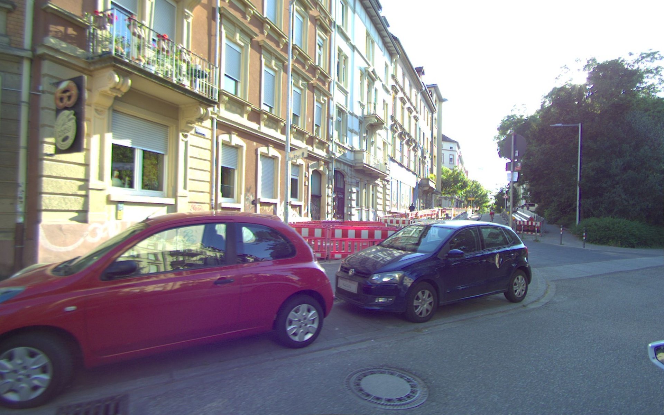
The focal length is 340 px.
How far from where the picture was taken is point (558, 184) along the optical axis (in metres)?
25.7

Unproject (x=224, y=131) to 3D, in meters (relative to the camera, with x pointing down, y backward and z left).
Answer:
(-2.55, -11.54, 3.71)

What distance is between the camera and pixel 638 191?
21351 mm

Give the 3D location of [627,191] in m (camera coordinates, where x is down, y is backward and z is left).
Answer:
(-1.20, -22.85, -19.65)

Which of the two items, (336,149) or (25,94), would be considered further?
(336,149)

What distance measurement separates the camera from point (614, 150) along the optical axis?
23.3 meters

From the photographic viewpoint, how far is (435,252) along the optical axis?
533cm

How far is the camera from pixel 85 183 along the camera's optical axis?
742cm

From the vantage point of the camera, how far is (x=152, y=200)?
353 inches

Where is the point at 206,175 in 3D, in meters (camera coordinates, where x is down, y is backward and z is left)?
(-1.04, -10.64, 4.01)

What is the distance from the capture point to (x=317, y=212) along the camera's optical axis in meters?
18.6

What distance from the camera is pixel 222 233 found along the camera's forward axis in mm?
3670

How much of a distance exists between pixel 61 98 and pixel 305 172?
35.9ft

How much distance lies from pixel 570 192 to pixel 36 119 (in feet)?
92.0

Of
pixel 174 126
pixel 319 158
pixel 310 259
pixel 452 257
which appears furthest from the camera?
pixel 319 158

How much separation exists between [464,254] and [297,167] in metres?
11.8

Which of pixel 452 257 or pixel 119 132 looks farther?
pixel 119 132

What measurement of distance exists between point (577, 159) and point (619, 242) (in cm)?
713

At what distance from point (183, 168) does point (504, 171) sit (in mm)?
8701

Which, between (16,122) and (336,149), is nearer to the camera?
(16,122)

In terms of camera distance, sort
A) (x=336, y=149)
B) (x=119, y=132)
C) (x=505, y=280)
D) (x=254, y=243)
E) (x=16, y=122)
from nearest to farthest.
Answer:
(x=254, y=243)
(x=505, y=280)
(x=16, y=122)
(x=119, y=132)
(x=336, y=149)

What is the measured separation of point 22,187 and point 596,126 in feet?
97.5

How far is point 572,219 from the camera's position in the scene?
25296 millimetres
